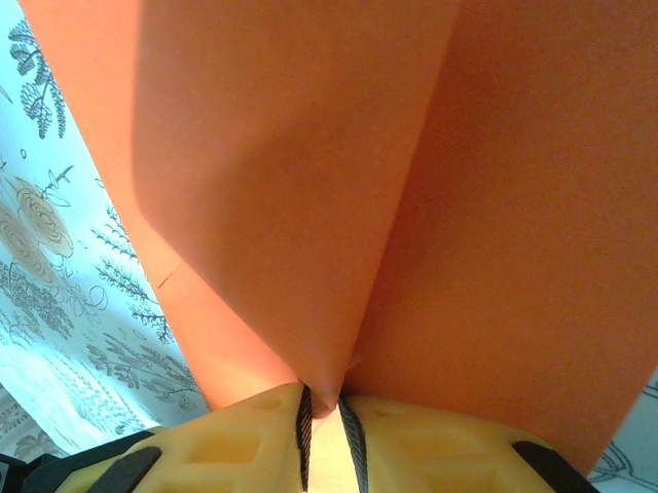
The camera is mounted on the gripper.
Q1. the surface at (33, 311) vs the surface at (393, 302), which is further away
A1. surface at (33, 311)

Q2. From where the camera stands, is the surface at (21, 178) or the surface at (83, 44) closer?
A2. surface at (83, 44)

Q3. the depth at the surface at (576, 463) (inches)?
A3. 2.5

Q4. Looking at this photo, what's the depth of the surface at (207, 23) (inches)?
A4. 2.3

